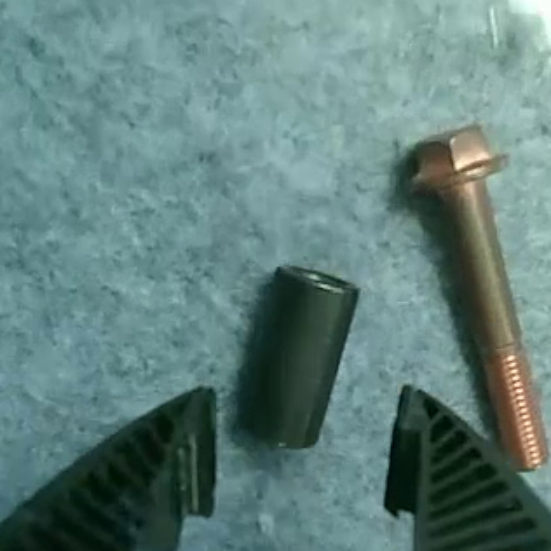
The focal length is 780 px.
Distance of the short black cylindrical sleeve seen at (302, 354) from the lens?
approx. 15.7cm
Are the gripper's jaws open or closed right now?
The jaws are open, with a gap between them.
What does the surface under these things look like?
Mottled, bluish and carpet-like
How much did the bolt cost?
Can't tell from the photo
